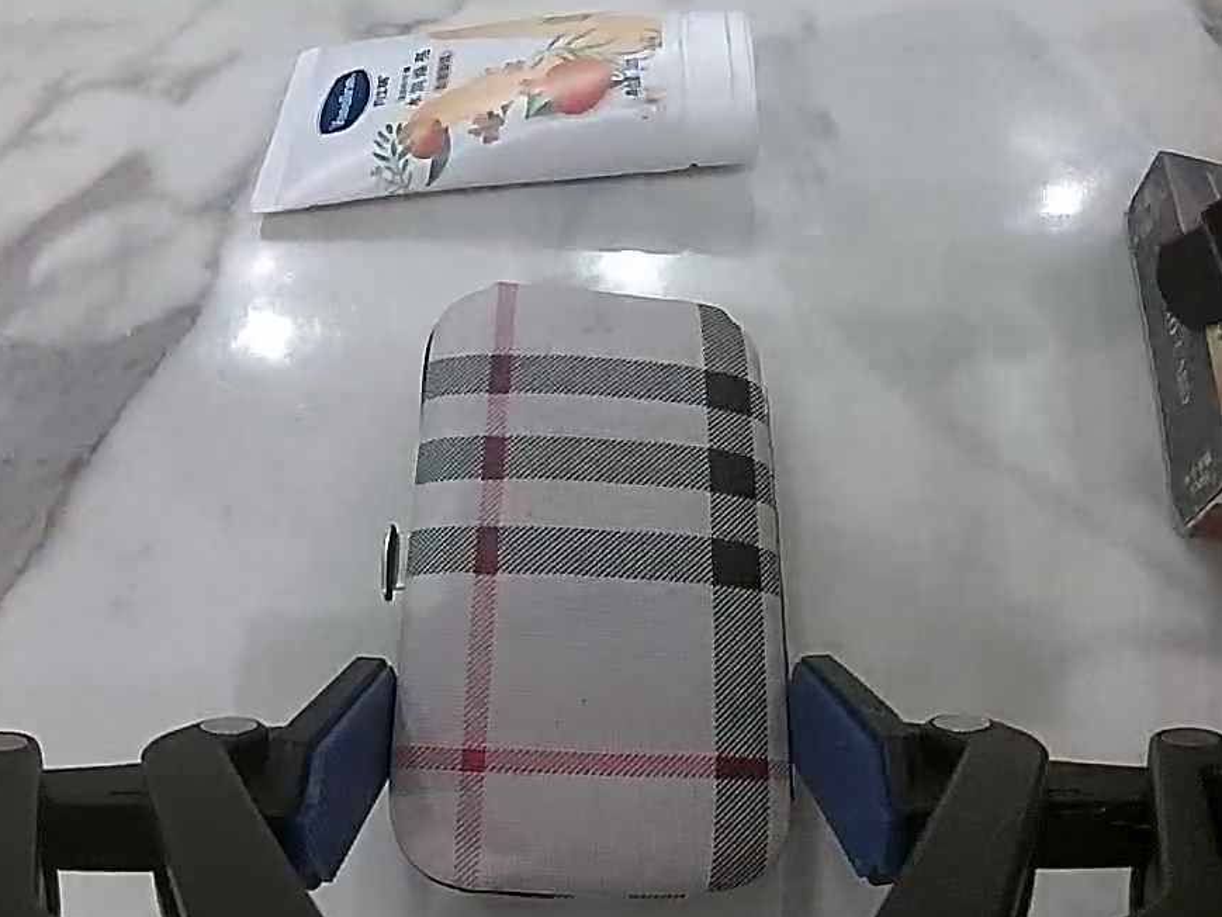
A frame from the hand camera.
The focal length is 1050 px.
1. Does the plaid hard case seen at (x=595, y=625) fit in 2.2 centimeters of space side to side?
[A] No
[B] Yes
[A]
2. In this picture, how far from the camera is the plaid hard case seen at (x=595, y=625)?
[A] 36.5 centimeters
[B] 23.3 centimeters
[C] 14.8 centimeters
[C]
